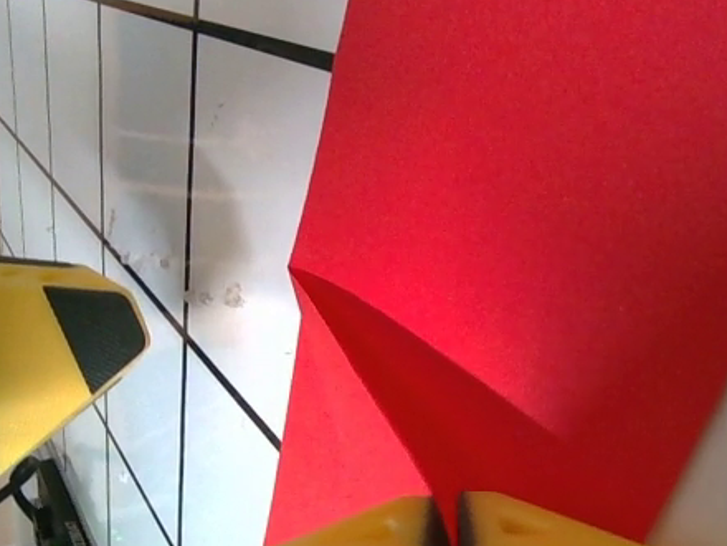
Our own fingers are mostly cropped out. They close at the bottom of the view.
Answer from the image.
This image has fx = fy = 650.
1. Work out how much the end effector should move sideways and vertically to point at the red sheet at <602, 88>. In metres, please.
0.020 metres to the right, 0.057 metres up
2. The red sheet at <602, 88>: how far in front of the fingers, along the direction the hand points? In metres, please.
0.022 metres
